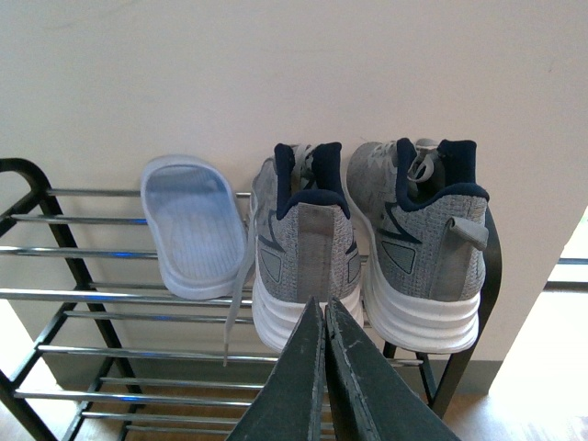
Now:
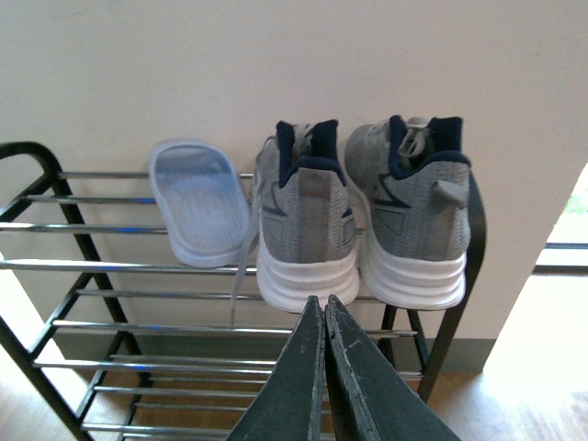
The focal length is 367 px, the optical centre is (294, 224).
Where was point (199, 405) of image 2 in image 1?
[194, 429]
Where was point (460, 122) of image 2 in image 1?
[474, 147]
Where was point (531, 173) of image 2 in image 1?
[541, 192]
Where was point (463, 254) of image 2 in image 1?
[478, 293]
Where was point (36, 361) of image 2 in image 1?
[18, 390]
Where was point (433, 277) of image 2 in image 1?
[445, 319]
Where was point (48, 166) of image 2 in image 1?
[35, 183]
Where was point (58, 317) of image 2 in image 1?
[43, 341]
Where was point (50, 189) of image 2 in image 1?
[38, 207]
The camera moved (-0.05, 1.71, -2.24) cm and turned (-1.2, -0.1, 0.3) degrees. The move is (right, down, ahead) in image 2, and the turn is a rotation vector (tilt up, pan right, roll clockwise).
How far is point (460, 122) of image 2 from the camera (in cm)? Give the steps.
Match in image 1: (474, 147)
Lens distortion: small
Without the rotation = (474, 147) rotated by (1.2, 0.1, -0.3) degrees = (475, 138)
Disparity in y = 138 - 122 = 16 px
Pixels from centre = 138 - 224 = -86 px
Depth = (focal length * move down - pixels from centre * move ahead) / disparity = (367 * 1.71 - (-86) * (-2.24)) / 16 = (627.57 - 192.64) / 16 = 434.93 / 16 = 27.2 cm
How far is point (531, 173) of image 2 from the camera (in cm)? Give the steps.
Match in image 1: (541, 192)
Lens distortion: small
Without the rotation = (541, 192) rotated by (1.2, 0.1, -0.3) degrees = (542, 183)
Disparity in x = 542 - 531 = 11 px
Pixels from centre = 542 - 294 = 248 px
Depth = (focal length * move right - pixels from centre * move ahead) / disparity = (367 * (-0.05) - 248 * (-2.24)) / 11 = (-18.35 - (-555.52)) / 11 = 537.17 / 11 = 48.8 cm
